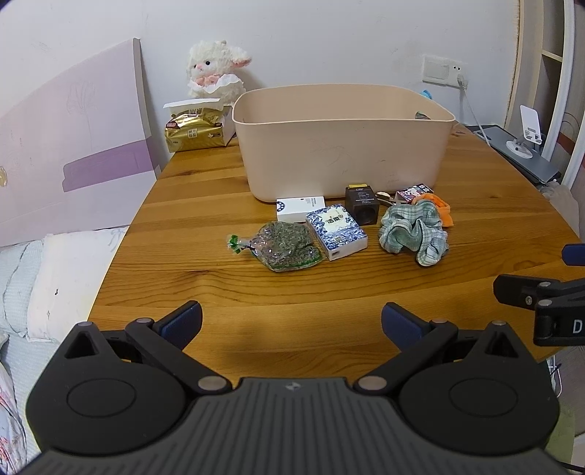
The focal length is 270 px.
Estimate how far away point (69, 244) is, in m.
0.698
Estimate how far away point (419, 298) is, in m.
0.239
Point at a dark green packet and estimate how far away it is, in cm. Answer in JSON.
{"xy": [283, 246], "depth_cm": 26.5}
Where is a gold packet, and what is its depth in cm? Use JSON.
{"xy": [193, 129], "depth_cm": 49.4}
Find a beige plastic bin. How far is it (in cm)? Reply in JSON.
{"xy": [311, 139], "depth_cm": 28.2}
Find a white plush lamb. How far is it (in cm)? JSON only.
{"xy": [212, 60], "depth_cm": 49.7}
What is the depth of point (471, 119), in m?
0.714
